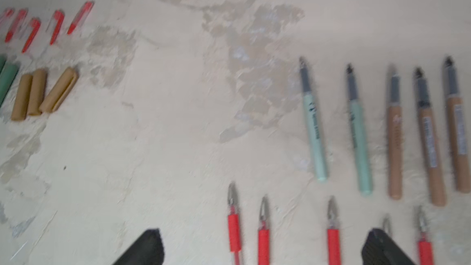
Along the gripper's pointing direction, would the bare red pen near (233, 220) lie beyond a 30 centimetres advance?
Answer: no
Relative to my fingertips, how far to the side is the bare red pen near (233, 220) in centimeters?
Answer: left 2.6 centimetres
